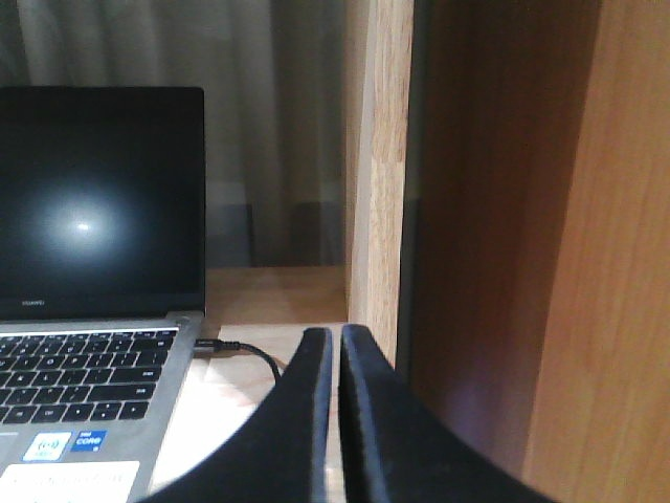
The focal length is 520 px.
Question: Give me the depth of the surface at (39,386). In cm, please. No need to be exact. Say it as you would aloud.
Answer: forty centimetres

Question: Does the surface at (651,160) lie farther from the camera than the surface at (191,460)?
Answer: no

Question: From this vantage point, how far off is the surface at (578,162)? In cm, please. No need to be exact. Say it as you would aloud.
Answer: thirty-three centimetres

Question: Could you estimate how far the surface at (229,281) is from the camera? In cm, please. No need to be exact. Say it as you would aloud.
Answer: fifty-nine centimetres

